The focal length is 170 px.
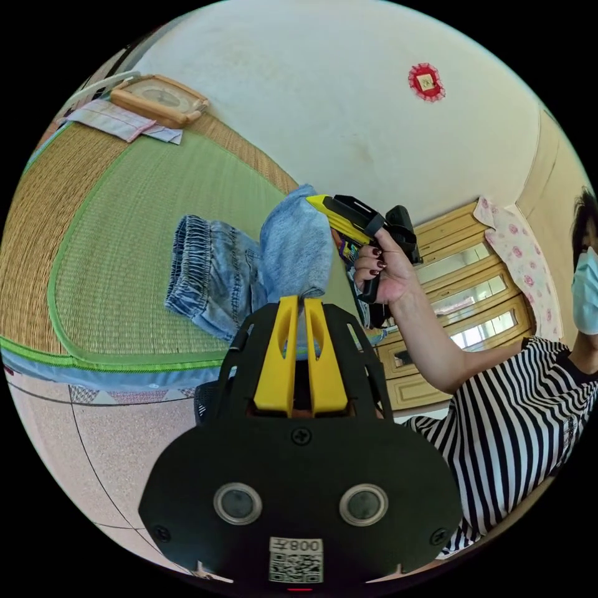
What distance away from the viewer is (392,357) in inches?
81.36

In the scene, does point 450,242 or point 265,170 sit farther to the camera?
point 450,242

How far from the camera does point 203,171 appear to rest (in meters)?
0.437

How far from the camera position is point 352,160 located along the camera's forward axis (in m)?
1.044

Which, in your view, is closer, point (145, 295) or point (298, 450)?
point (298, 450)

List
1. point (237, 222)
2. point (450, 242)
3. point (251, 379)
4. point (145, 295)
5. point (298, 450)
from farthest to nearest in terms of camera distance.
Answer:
point (450, 242) → point (237, 222) → point (145, 295) → point (251, 379) → point (298, 450)

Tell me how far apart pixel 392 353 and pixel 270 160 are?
2400 mm

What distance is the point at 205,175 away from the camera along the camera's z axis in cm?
44.4

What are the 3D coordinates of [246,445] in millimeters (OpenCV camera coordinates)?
(-18, 45, 44)

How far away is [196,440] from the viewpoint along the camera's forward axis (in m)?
0.042

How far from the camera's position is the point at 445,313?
173.2 cm

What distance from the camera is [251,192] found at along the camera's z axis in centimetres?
64.7

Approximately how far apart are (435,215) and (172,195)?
2.620m

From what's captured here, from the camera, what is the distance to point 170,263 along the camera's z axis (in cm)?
29.5

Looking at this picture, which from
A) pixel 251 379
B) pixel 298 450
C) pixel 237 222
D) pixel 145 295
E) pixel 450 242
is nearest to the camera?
pixel 298 450

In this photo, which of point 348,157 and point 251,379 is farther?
point 348,157

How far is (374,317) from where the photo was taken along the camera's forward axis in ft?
4.172

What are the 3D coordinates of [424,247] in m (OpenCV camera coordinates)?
(1.560, -0.735, 1.863)

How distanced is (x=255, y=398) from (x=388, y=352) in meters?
2.406

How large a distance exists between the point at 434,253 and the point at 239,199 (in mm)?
2274

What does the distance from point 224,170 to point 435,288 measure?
92.91 inches

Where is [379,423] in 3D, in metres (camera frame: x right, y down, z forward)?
(0.027, 0.041, 0.050)

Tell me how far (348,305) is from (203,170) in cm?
106.5
